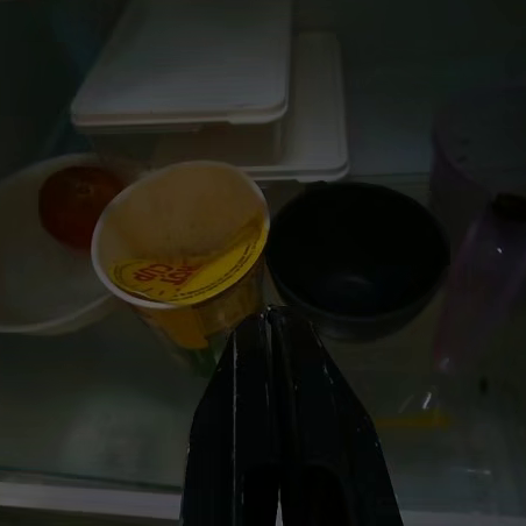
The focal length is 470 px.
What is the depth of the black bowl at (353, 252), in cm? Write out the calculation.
Real size ≈ 9.9 cm
Edge pixels: (295, 199), (418, 312)
Size in pixels = √((418 - 295)² + (312 - 199)²) = 167 px
Distance = focal length · real size / size in pixels = 470 · 9.9 / 167 = 27.9 cm
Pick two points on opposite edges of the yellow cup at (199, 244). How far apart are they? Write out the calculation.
Real size ≈ 8.8 cm
Edge pixels: (138, 311), (254, 185)
Size in pixels = √((254 - 138)² + (311 - 185)²) = 171 px
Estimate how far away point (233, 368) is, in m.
0.083
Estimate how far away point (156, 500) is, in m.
0.244
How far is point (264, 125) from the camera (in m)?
0.316
